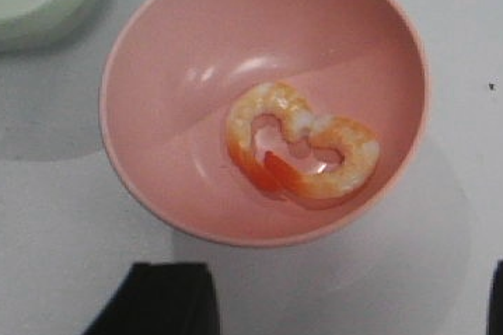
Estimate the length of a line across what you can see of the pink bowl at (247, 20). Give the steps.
Actual span ≈ 13.2 cm
Edge pixels: (101, 98), (428, 98)
Span in pixels = 428 - 101 = 327 px
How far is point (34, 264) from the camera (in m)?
0.314
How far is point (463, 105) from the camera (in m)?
0.340
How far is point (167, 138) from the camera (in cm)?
31.2
